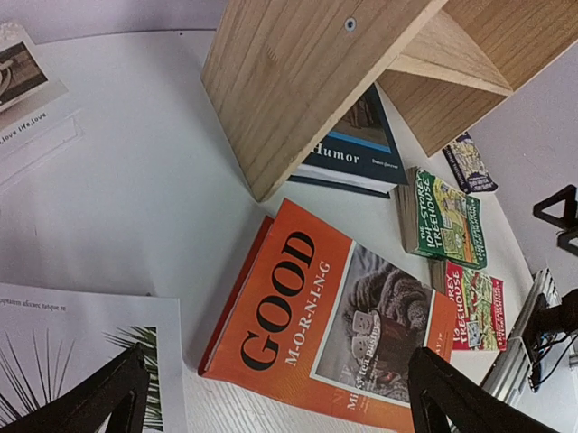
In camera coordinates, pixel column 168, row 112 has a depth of 338 mm.
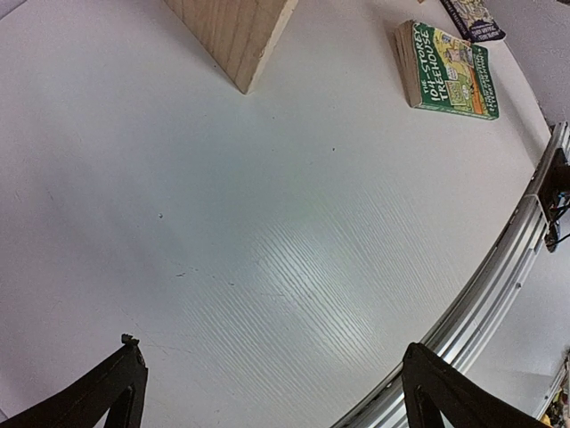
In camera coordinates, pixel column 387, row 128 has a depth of 364 mm.
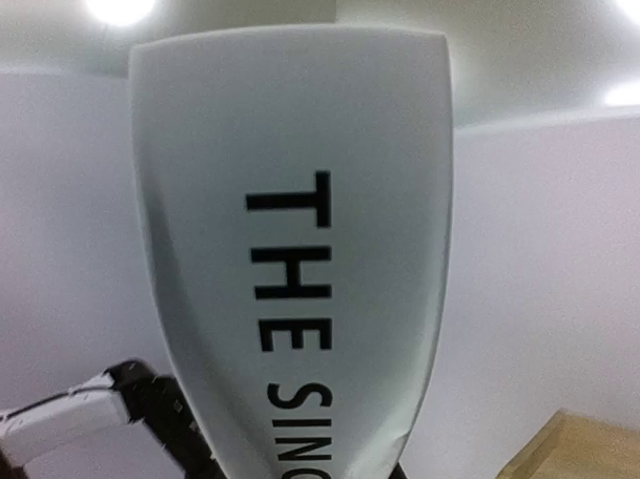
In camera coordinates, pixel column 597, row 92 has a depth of 465 mm.
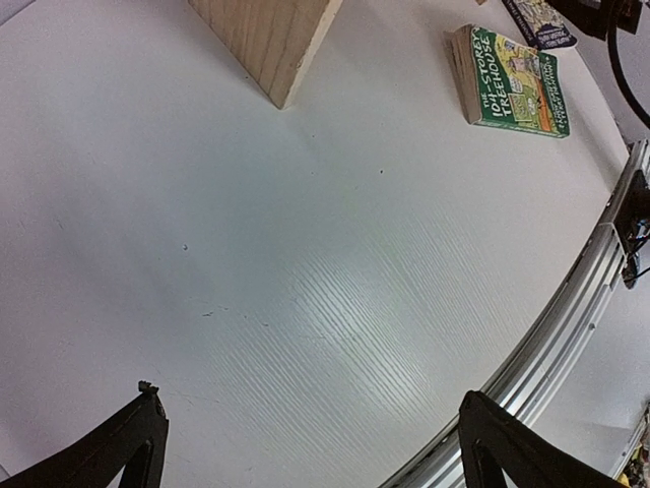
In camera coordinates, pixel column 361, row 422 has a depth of 320 mm.
